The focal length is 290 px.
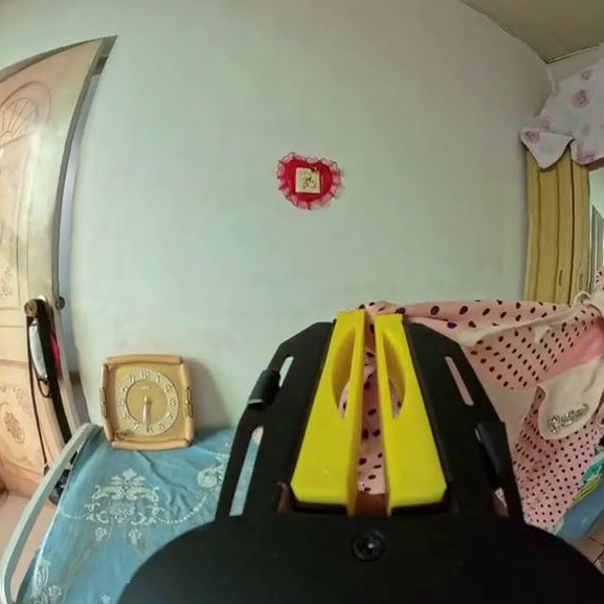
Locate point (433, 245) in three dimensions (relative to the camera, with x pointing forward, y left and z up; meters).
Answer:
(1.471, -0.704, 0.318)

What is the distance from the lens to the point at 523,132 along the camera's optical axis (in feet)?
4.610

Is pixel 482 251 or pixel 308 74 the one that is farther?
pixel 482 251

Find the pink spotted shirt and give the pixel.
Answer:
(532,383)

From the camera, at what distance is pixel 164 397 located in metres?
1.226

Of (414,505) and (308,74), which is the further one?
(308,74)

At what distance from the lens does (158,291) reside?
1.247 m

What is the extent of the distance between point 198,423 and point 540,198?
240.4cm

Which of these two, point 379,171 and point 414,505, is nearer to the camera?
point 414,505

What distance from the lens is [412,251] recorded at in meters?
1.449

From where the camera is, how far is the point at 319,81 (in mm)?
1245

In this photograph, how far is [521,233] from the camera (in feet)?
5.261

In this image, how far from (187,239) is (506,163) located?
1.936 metres

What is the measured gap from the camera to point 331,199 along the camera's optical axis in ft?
4.406

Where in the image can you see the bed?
(124, 514)

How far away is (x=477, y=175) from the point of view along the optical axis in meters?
1.475

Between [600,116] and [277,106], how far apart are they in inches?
68.11

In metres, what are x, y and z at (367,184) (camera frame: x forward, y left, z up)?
(1.365, -0.304, 0.582)

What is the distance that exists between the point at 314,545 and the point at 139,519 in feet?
3.620
